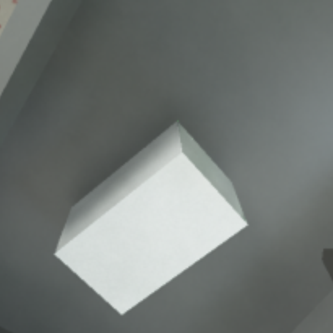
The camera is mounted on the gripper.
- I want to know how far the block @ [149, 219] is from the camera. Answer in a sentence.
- The depth is 14.5 cm.
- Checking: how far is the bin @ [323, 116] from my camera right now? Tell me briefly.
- About 16.7 cm.
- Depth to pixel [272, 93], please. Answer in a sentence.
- That's 16.4 cm.
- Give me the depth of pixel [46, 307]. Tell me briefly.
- About 19.8 cm.
